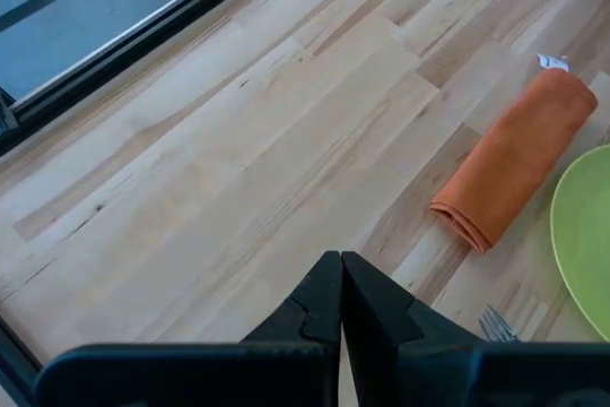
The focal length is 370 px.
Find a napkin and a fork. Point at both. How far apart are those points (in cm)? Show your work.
Napkin: at (480, 201), depth ≈ 35.6 cm
Fork: at (499, 332), depth ≈ 33.9 cm
Offset in the image plane ≈ 12.3 cm
Depth offset = 35.6 - 33.9 = 1.7 cm
Straight-line distance = sqrt(offset in the image plane^2 + depth offset^2) = sqrt(12.3^2 + 1.7^2) = 12.4 cm
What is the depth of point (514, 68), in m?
0.455
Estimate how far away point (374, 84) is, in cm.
42.8
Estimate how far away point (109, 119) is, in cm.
38.4
